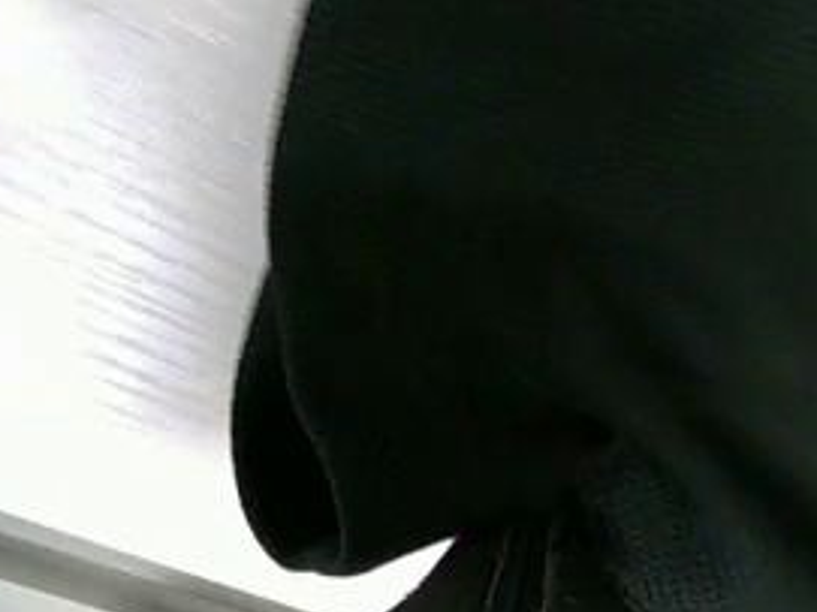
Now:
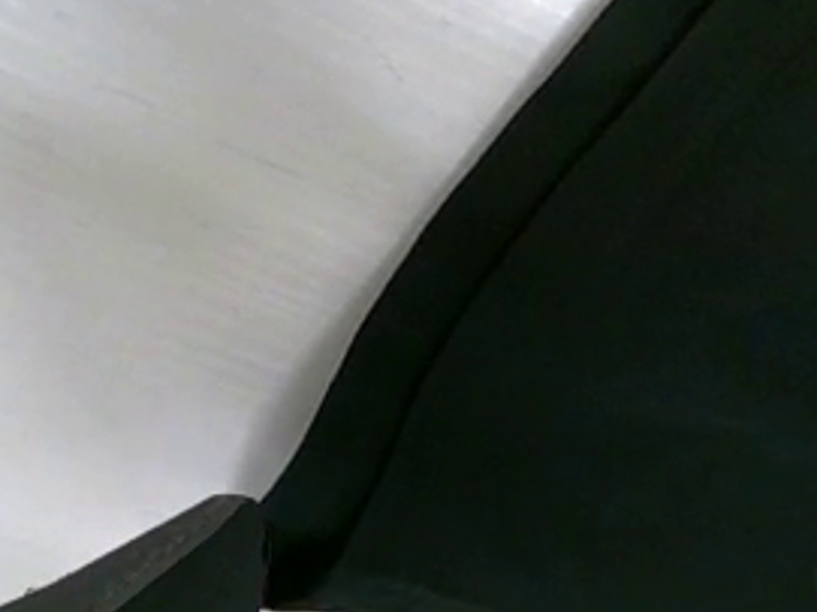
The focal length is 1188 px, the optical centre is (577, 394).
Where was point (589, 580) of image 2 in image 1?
out of view
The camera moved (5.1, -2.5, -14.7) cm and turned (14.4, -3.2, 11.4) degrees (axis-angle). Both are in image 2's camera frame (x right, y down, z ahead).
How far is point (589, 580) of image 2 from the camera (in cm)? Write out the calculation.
Match in image 1: out of view, so can't triangulate
Estimated depth ≈ 27.8 cm
